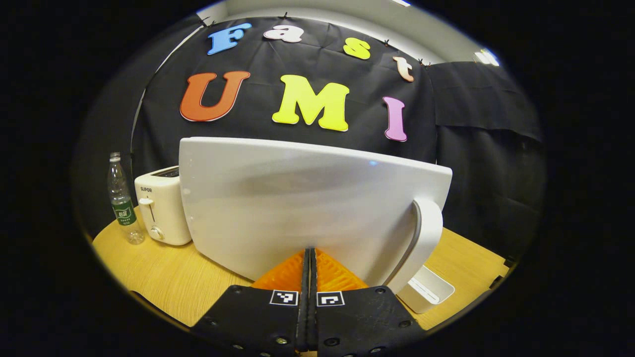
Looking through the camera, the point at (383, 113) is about 67.1 centimeters away.
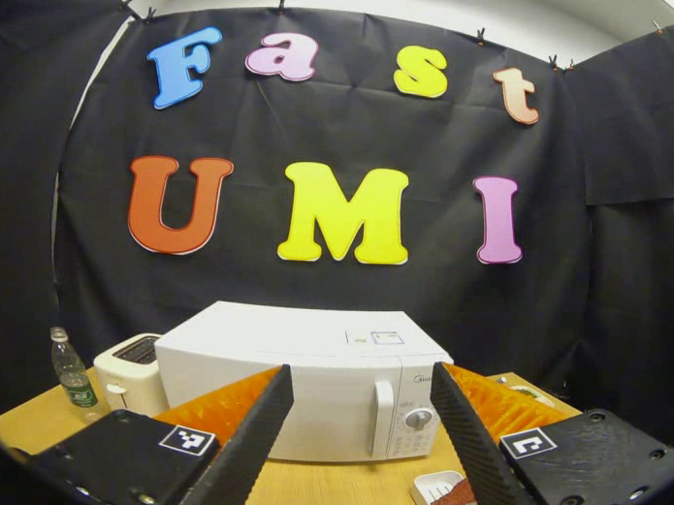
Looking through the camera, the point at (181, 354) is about 33.3 centimeters away.
